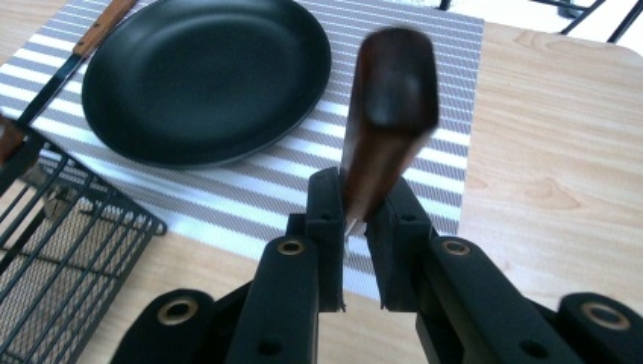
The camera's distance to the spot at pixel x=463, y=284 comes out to 5.9 cm.
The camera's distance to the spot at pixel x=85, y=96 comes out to 27.7 cm.
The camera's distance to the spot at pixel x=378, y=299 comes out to 21.9 cm.
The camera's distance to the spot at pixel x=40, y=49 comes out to 34.1 cm.
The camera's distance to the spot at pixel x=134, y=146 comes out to 25.5 cm.
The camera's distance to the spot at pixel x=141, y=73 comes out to 30.8 cm.
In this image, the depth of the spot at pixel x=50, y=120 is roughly 29.7 cm.
